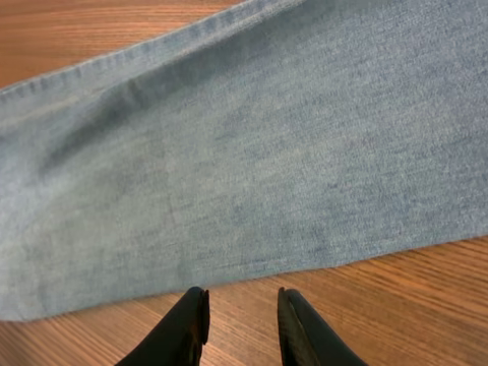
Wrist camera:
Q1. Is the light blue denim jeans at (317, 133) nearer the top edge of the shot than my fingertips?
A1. Yes.

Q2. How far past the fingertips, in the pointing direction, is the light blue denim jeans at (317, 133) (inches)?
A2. Ignoring sideways offset, the light blue denim jeans at (317, 133) is ahead of the fingertips along the tool axis by 4.8 inches.

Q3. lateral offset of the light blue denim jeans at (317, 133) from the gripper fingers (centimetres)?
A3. The side offset from the fingertips to the light blue denim jeans at (317, 133) works out to 4.4 centimetres to the right.

